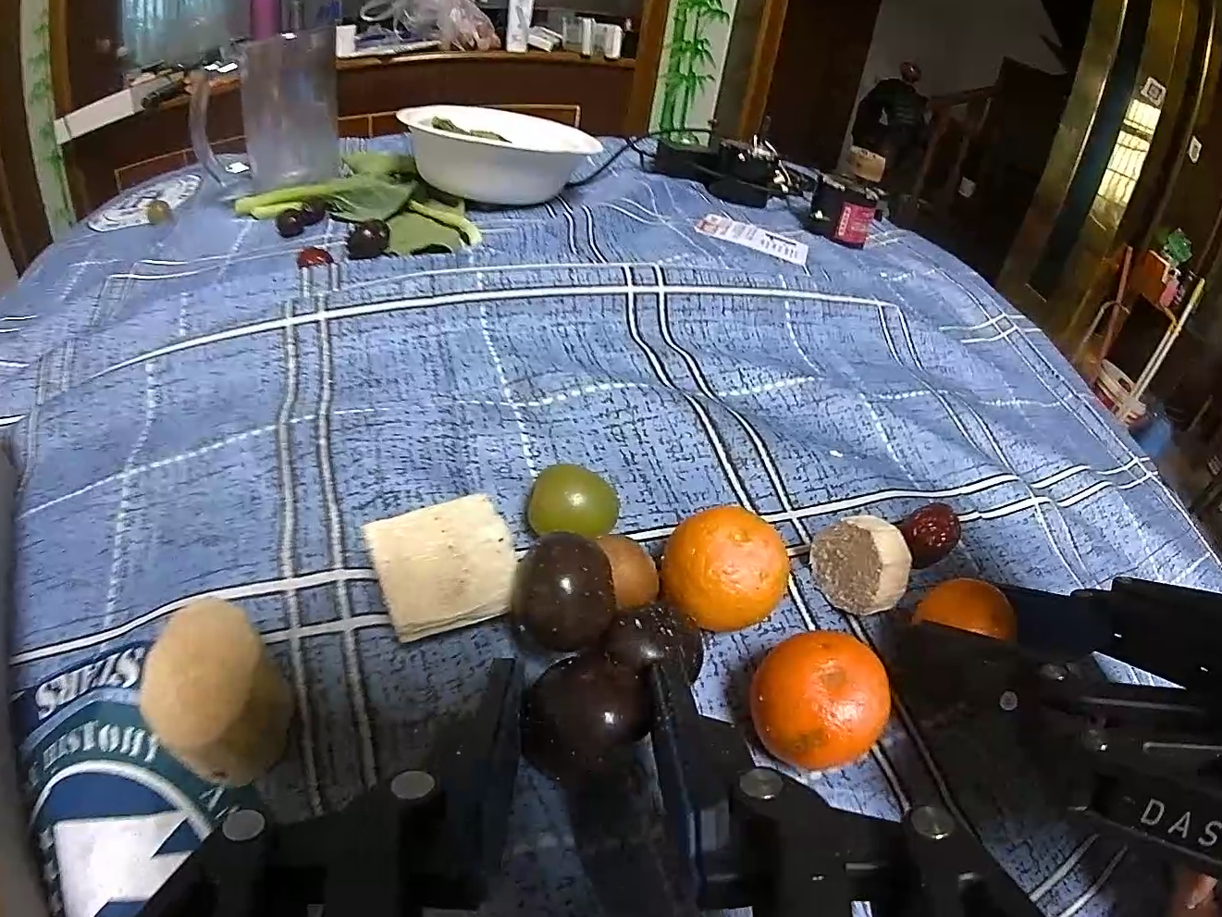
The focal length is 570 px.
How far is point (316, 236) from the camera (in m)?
0.307
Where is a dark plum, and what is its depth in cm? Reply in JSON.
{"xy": [586, 715], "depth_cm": 11.4}
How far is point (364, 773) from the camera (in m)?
0.119
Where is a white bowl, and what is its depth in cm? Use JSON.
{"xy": [497, 154], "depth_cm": 30.1}
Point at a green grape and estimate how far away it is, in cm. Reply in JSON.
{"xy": [573, 501], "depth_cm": 16.1}
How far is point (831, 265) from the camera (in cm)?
36.5
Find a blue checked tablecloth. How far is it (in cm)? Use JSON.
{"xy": [497, 348], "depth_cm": 23.3}
